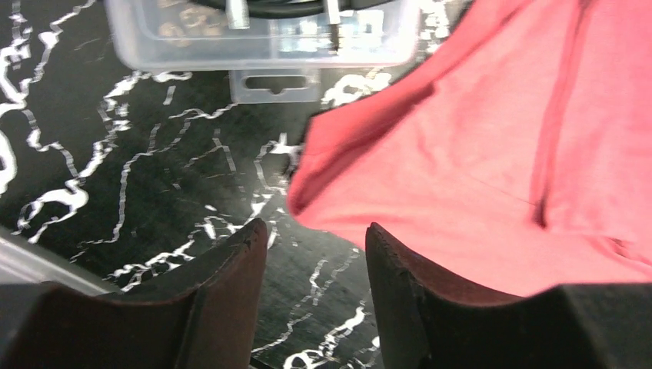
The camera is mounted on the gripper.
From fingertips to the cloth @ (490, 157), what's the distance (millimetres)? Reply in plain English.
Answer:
Distance from the claw tips to the cloth @ (490, 157) is estimated at 149 mm.
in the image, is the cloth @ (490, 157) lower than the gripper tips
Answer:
No.
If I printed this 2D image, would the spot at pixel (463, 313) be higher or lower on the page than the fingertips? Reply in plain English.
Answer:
The spot at pixel (463, 313) is lower in the 2D image.
